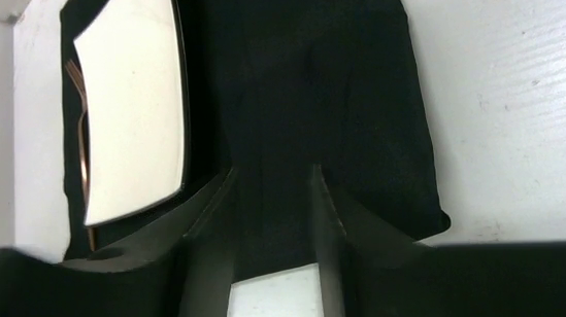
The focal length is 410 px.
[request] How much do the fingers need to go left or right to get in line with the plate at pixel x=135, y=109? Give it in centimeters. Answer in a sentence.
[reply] The TCP must translate sideways to align with the plate at pixel x=135, y=109, by 12.6 cm left.
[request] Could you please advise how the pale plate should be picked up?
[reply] Gently, by its edge.
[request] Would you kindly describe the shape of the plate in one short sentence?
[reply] The plate is roughly four-sided with gently curved edges.
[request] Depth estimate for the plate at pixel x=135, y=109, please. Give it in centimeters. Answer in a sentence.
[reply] Along the camera's viewing axis, the plate at pixel x=135, y=109 is 34.6 cm out.
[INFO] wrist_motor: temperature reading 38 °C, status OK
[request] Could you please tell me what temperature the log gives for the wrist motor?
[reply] 38 °C
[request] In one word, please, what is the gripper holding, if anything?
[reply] Nothing
